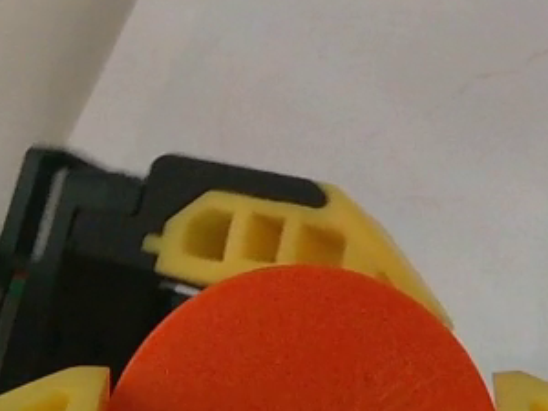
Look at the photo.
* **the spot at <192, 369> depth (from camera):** 7.7 centimetres.
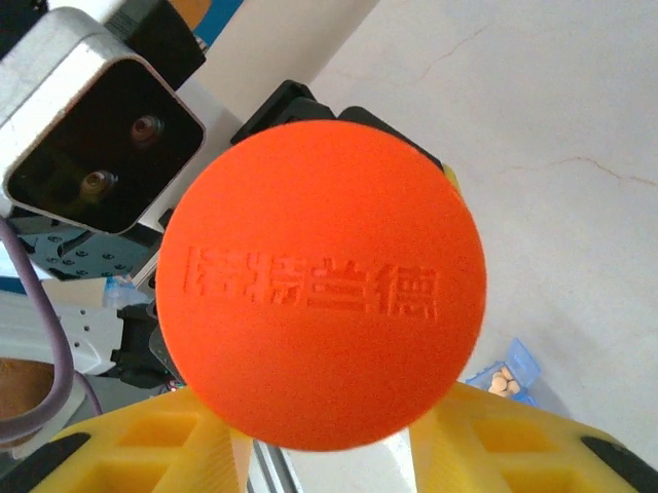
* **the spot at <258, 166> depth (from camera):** 5.8 centimetres.
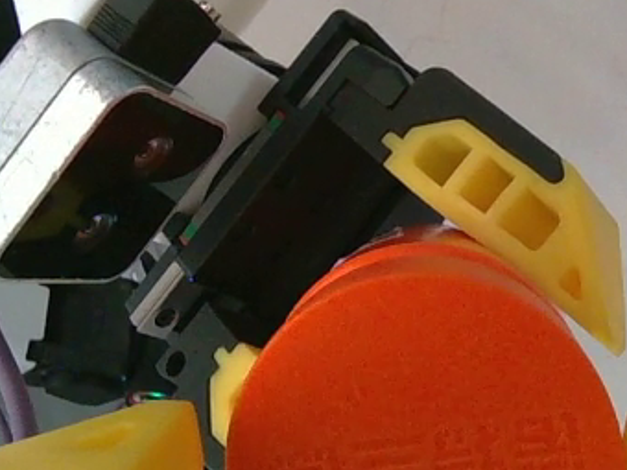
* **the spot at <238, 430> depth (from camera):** 9.0 centimetres.
